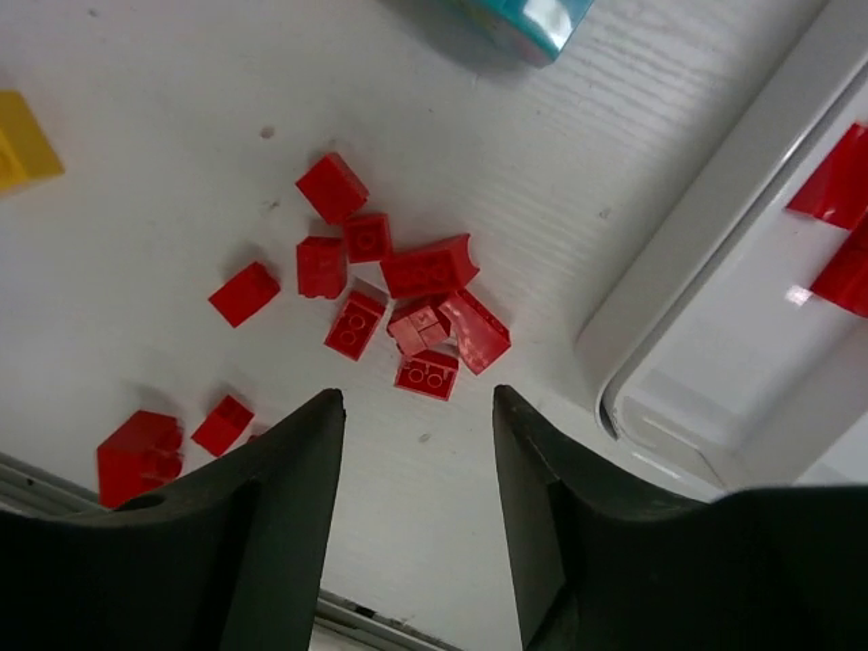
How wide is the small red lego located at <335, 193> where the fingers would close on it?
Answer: My estimate is 1.8 centimeters.
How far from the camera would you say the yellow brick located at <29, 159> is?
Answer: Approximately 19.5 centimeters.
